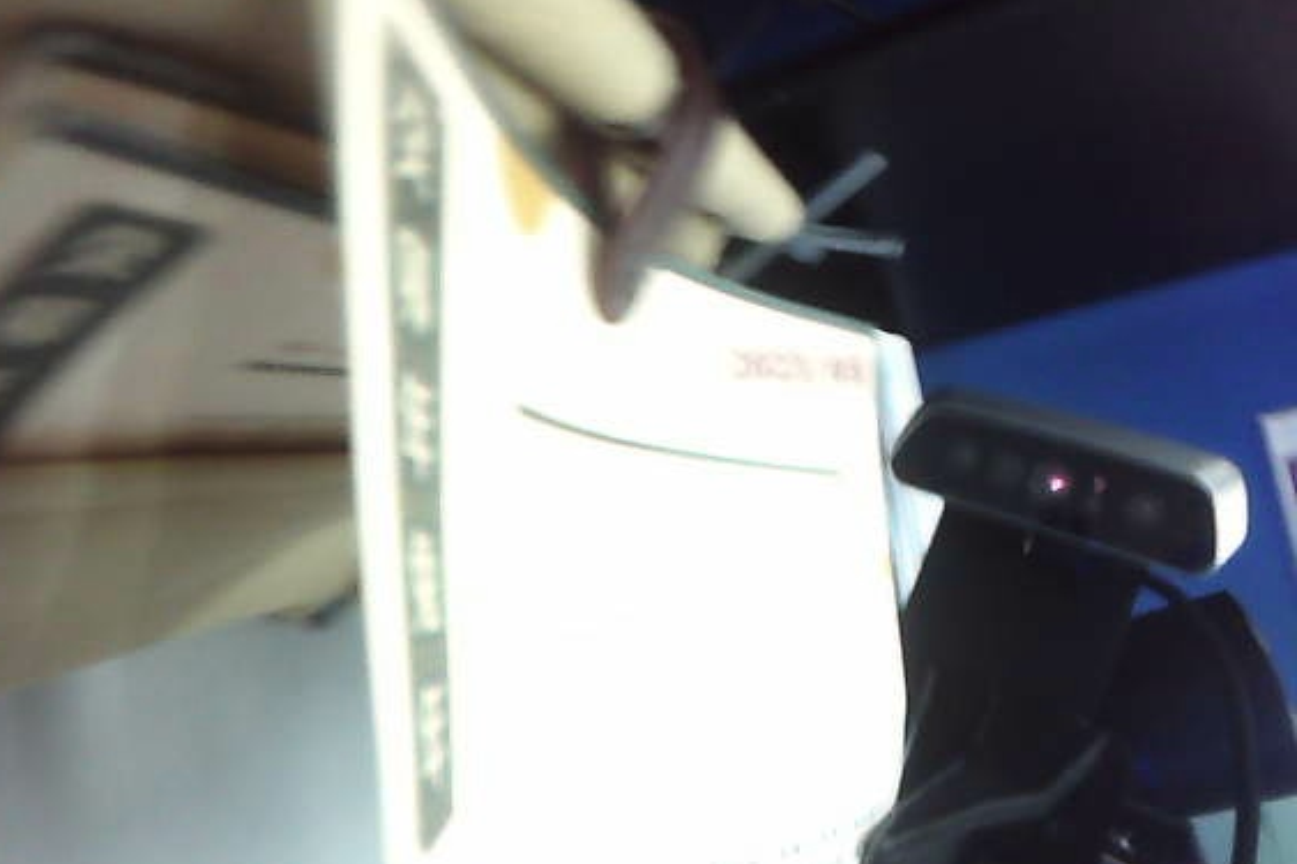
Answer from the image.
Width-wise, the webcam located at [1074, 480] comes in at 1.1 in.
